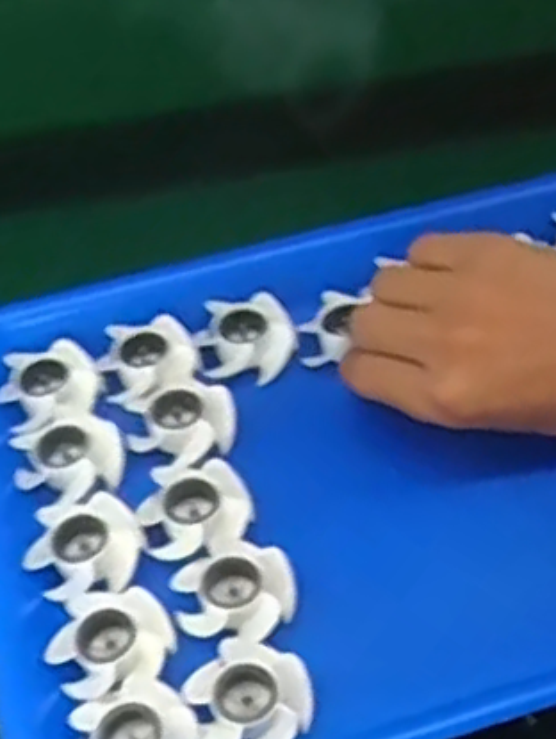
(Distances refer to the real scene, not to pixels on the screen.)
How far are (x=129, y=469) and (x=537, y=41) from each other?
0.725 meters

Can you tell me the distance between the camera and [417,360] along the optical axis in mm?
406

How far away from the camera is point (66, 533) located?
42.1 cm

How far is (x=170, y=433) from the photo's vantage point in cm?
45.2

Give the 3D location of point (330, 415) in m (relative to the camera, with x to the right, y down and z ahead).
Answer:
(0.024, 0.022, 0.489)

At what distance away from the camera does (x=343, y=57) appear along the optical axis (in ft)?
3.715

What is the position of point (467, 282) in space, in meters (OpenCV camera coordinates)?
(0.071, -0.031, 0.406)

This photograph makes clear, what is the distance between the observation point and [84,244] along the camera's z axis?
76.9 cm

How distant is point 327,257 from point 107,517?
0.533ft

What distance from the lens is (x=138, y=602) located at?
1.300 feet

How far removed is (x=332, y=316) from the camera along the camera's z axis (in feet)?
1.586

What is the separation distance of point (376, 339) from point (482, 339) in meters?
0.045

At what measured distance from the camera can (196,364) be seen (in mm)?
490

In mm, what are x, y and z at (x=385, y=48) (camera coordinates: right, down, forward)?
(109, -310, 1118)

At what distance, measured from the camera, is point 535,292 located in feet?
1.327
